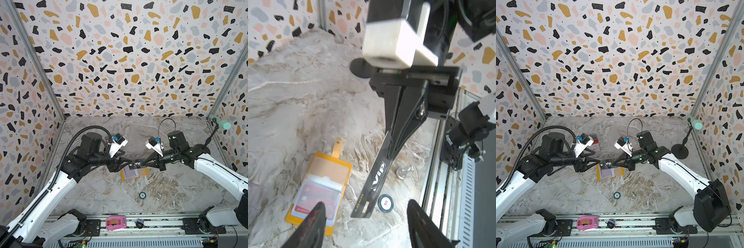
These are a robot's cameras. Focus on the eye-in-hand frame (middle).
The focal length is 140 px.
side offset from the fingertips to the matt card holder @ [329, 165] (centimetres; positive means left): +9.2
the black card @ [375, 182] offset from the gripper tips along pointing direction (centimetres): 5.1
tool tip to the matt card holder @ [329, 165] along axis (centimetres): 23.1
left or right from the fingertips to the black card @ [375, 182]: right
